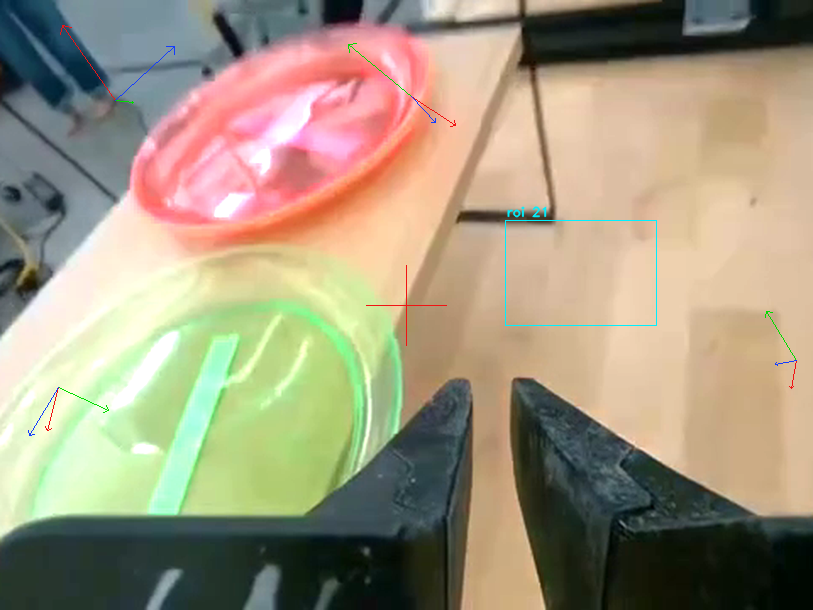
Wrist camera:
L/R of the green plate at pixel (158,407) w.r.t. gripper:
left
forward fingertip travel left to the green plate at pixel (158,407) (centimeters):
8
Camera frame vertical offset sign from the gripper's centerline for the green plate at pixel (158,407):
down
